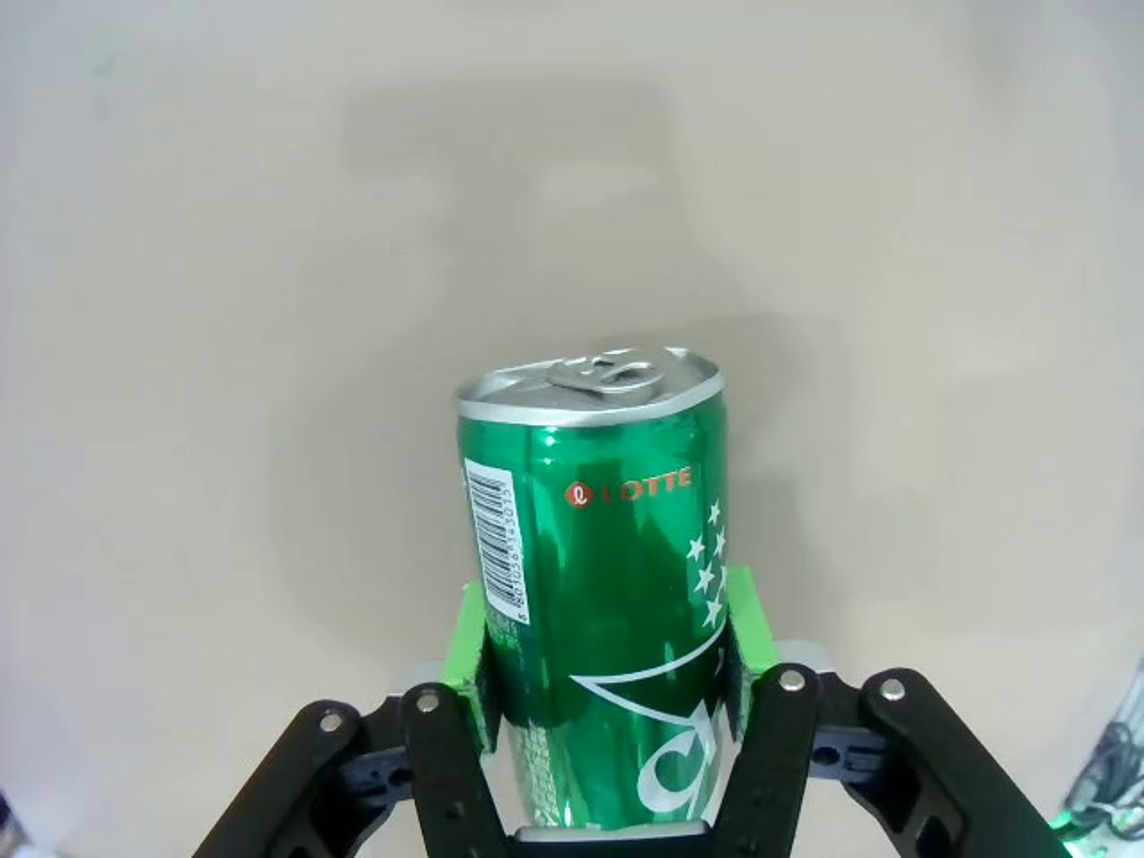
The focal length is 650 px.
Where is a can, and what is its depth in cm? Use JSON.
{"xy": [594, 456], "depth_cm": 9.8}
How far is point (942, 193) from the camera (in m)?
0.149
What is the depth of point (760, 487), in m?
0.173
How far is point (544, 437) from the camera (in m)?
0.098
